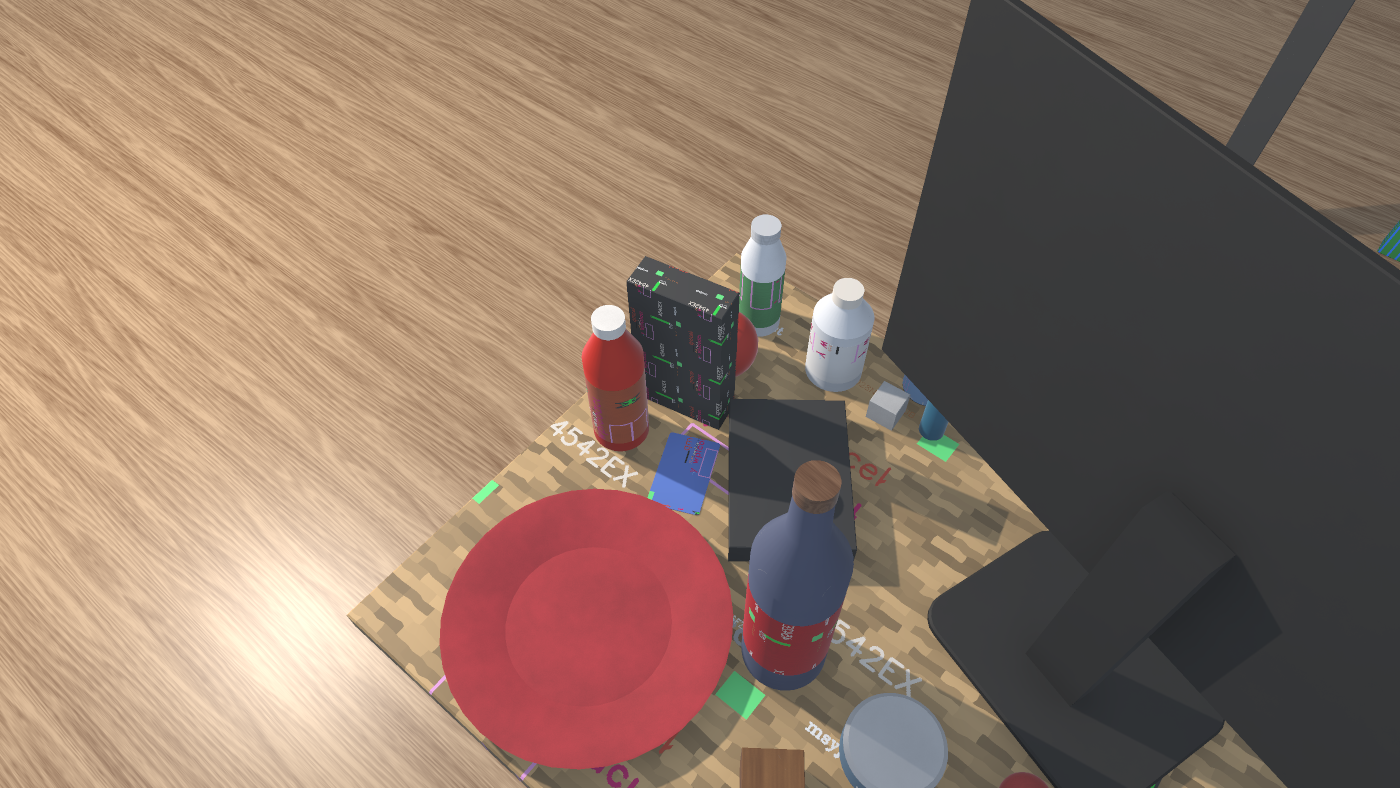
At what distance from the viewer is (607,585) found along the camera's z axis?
2.892 ft

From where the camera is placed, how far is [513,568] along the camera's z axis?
2.908ft

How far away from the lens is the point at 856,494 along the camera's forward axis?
941 millimetres

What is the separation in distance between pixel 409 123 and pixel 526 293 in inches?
25.34

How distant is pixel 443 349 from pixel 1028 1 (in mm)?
1859

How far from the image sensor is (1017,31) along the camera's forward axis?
565mm

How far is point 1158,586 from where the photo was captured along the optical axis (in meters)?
0.638

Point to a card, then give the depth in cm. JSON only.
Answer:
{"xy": [684, 473], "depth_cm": 95.4}

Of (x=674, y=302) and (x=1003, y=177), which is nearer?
(x=1003, y=177)

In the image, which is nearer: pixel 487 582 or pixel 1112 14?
pixel 487 582

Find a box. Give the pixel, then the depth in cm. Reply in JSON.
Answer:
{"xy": [775, 460], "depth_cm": 92.8}

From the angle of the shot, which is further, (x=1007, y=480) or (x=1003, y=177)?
(x=1007, y=480)

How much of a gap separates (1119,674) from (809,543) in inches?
14.69

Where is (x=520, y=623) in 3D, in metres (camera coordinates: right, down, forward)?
(-0.163, 0.208, 0.860)

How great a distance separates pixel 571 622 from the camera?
0.861 metres

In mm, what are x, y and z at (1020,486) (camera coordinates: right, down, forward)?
(262, 76, 777)

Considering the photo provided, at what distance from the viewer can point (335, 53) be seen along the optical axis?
2.470m

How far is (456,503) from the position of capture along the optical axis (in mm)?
1711

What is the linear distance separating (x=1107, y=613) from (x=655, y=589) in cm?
38.6
